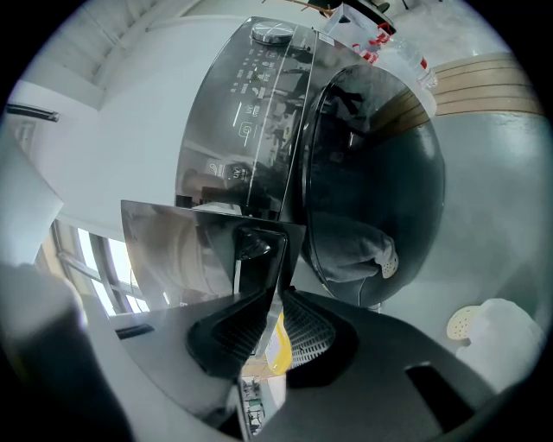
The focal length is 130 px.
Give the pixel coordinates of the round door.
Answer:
(379, 189)

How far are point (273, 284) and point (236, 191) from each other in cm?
10.9

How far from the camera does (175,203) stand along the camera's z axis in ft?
0.46

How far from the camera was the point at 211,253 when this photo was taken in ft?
0.34

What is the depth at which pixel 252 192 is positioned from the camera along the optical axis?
15.0 centimetres

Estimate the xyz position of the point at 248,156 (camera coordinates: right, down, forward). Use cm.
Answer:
(-3.3, -7.5, 13.8)

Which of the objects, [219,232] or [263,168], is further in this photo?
[263,168]

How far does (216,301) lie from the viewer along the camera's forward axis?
2.84 inches

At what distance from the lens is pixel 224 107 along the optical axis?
0.12 metres

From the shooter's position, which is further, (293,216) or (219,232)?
(293,216)

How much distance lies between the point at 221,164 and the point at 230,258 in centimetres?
10.5

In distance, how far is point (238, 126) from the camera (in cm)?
12.6

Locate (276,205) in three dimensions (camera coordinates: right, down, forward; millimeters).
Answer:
(-1, -21, 158)

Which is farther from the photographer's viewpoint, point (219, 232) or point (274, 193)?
point (274, 193)

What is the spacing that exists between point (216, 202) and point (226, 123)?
0.09 metres

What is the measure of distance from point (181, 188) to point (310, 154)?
15.4 centimetres

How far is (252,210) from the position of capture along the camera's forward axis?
0.16 meters

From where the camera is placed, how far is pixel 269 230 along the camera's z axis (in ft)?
0.33
